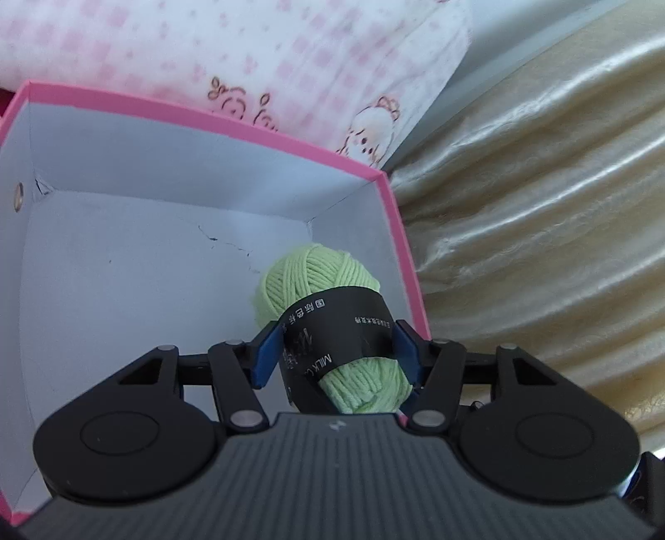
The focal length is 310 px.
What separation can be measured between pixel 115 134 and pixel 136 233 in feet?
0.286

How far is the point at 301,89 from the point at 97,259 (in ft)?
0.746

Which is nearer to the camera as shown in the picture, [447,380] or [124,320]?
[447,380]

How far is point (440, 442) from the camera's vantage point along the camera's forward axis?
54 mm

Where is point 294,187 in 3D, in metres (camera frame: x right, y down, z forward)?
(-0.035, -0.059, 0.259)

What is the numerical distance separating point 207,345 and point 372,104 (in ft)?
0.966

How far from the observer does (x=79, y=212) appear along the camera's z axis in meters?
0.174

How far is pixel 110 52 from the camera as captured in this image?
142mm

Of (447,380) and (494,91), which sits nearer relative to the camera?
(447,380)

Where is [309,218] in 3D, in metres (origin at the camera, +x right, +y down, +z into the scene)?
(-0.028, -0.041, 0.324)

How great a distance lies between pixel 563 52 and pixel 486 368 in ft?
1.896

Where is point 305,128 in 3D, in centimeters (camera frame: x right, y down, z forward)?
(-3.0, -12.5, 28.3)

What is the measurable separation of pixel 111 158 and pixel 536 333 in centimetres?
61.0

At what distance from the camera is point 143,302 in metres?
0.195

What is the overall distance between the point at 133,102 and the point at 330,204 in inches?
8.05

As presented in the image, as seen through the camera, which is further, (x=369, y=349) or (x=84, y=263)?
(x=84, y=263)

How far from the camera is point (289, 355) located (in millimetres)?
139

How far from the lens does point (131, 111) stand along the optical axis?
13.1cm

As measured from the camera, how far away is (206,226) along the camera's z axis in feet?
0.820

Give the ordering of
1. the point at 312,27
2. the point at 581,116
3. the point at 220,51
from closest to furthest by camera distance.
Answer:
the point at 220,51 → the point at 312,27 → the point at 581,116

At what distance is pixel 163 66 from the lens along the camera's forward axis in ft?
0.592

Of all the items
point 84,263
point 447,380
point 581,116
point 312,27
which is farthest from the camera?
point 581,116

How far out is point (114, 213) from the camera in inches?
7.70
